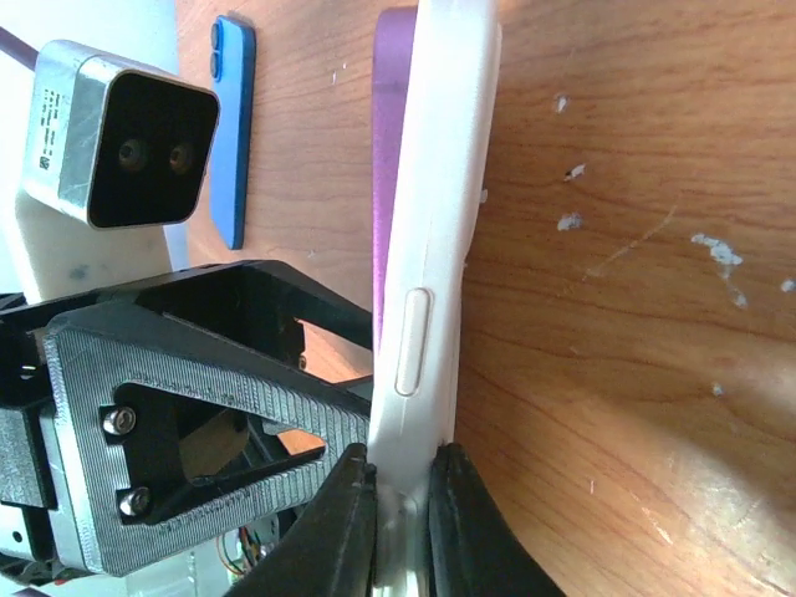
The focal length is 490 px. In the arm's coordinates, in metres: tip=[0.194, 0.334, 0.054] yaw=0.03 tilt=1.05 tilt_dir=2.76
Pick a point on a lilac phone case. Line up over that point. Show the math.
Lilac phone case: pixel (393, 40)
Going straight down, the gripper lands at: (565, 414)
Error right in the image ≈ -0.002 m
Error up in the image ≈ 0.079 m
Image right, in the arm's axes = (cos(yaw), sin(yaw)) = (cos(0.03), sin(0.03)) = (1.000, 0.030)
Image up, in the arm's axes = (-sin(yaw), cos(yaw)) = (-0.030, 1.000)
Move = error right · image right + error up · image up = -0.002 · (1.000, 0.030) + 0.079 · (-0.030, 1.000) = (-0.004, 0.079) m
Goal = tip + move = (0.194, 0.334) + (-0.004, 0.079) = (0.190, 0.413) m
Length of the move = √((-0.004)² + 0.079²) = 0.079 m
Lined up to begin with (within 0.02 m)? 0.079 ≥ 0.02, so no
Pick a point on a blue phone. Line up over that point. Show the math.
Blue phone: pixel (233, 44)
Going straight down, the gripper lands at: (565, 414)
Error right in the image ≈ -0.241 m
Error up in the image ≈ 0.162 m
Image right, in the arm's axes = (cos(yaw), sin(yaw)) = (cos(0.03), sin(0.03)) = (1.000, 0.030)
Image up, in the arm's axes = (-sin(yaw), cos(yaw)) = (-0.030, 1.000)
Move = error right · image right + error up · image up = -0.241 · (1.000, 0.030) + 0.162 · (-0.030, 1.000) = (-0.246, 0.155) m
Goal = tip + move = (0.194, 0.334) + (-0.246, 0.155) = (-0.052, 0.489) m
Length of the move = √((-0.246)² + 0.155²) = 0.291 m
Lined up to begin with (within 0.02 m)? 0.291 ≥ 0.02, so no
